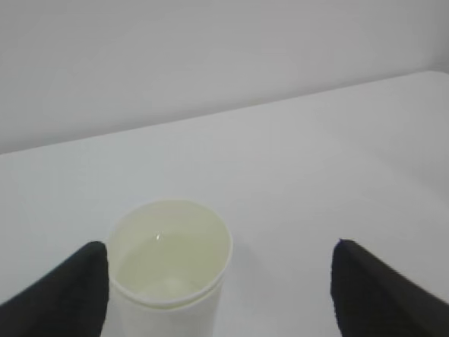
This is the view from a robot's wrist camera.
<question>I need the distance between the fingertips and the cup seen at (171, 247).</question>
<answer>About 13.1 centimetres</answer>
